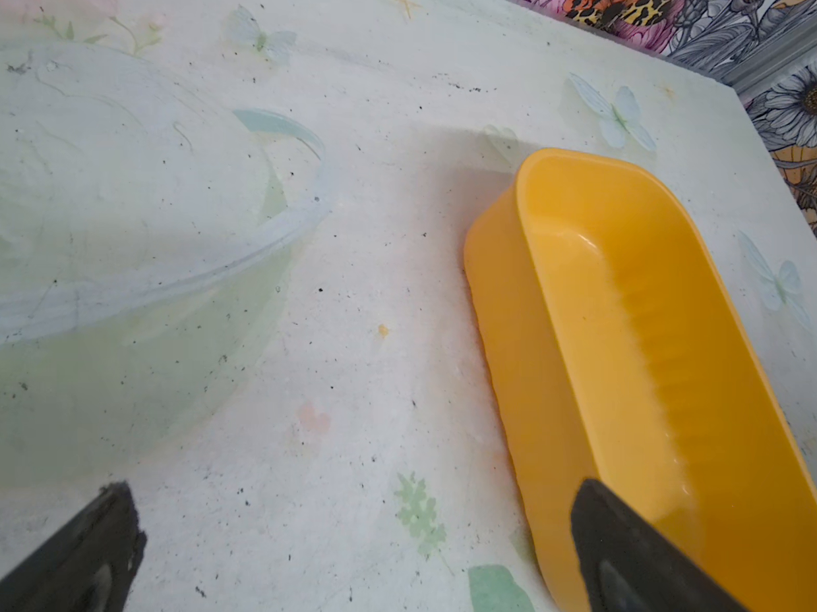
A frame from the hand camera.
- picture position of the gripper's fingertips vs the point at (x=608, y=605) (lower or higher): Higher.
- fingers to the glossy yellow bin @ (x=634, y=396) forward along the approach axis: 6.8 in.
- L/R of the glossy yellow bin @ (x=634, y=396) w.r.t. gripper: Right.
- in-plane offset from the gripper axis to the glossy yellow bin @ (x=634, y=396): 7.6 in to the right / 5.1 in down.
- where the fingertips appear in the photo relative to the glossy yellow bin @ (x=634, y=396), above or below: Below.
